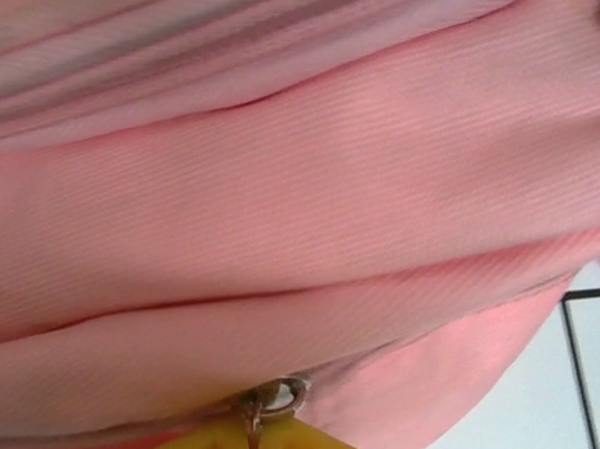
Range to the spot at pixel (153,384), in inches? 3.5
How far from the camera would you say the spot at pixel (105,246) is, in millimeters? 90
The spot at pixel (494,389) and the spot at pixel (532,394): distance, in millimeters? 18
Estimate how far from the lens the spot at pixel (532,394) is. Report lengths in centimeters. 23.4
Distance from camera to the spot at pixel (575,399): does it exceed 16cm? yes
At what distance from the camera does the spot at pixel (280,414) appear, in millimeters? 88
